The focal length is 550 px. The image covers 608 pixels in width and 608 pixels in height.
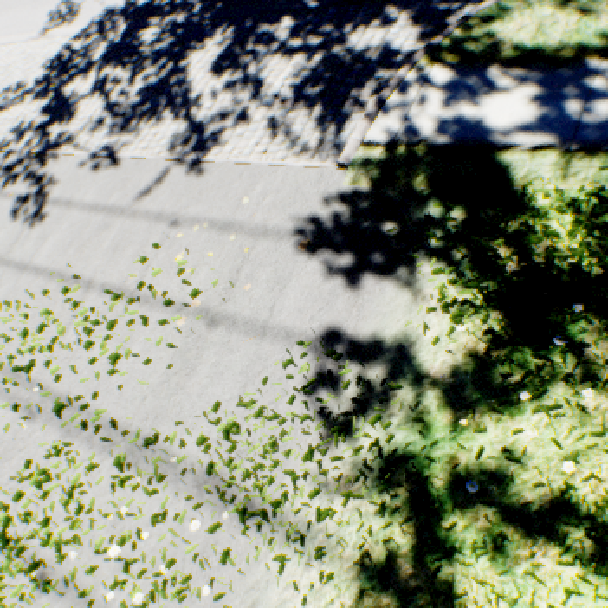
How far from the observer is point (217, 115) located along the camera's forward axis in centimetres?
784

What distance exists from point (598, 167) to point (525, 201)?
62 cm

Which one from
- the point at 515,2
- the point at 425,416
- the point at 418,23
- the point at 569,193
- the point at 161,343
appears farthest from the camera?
the point at 418,23

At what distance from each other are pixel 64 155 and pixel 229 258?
4521mm

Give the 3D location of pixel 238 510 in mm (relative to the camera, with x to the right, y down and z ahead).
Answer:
(-512, 1615, 4166)

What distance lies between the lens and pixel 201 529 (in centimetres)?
419

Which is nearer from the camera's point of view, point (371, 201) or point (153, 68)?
point (371, 201)

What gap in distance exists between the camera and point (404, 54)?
7.02m

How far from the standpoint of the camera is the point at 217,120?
776cm

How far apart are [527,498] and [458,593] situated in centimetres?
77

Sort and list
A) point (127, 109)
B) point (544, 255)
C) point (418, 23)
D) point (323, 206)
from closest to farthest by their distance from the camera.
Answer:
point (544, 255), point (323, 206), point (418, 23), point (127, 109)

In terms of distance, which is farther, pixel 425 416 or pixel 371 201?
pixel 371 201

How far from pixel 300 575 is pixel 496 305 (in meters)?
2.54

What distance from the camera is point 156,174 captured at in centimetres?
757

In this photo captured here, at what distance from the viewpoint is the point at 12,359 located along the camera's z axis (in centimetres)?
628

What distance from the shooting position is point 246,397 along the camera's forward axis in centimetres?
481

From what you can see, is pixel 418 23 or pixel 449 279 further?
pixel 418 23

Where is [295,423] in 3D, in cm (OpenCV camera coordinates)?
(-7, 100, 448)

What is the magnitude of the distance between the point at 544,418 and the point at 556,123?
9.71ft

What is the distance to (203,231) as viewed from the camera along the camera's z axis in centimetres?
646

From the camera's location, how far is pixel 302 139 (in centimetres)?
680

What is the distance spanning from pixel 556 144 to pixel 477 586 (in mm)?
3879

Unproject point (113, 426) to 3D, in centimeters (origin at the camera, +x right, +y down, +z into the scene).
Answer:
(-179, 117, 509)
